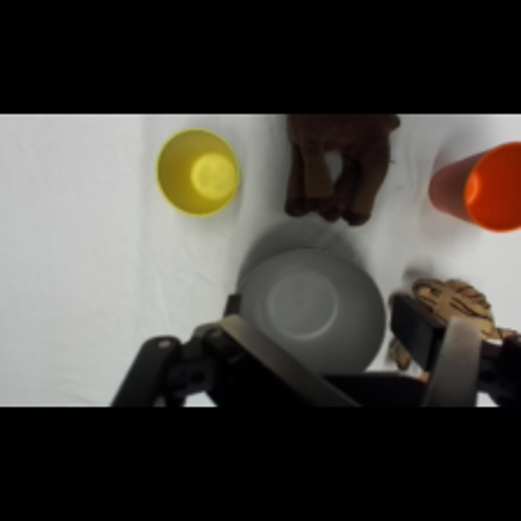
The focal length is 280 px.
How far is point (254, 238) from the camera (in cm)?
35.4
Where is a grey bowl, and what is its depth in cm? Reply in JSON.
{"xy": [312, 305], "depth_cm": 36.8}
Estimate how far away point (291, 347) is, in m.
0.377
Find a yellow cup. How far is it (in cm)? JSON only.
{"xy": [198, 170], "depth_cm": 33.6}
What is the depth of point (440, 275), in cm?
35.8
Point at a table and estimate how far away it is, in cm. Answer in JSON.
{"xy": [82, 257], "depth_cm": 36.5}
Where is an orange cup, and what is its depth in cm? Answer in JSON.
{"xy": [480, 187], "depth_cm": 32.6}
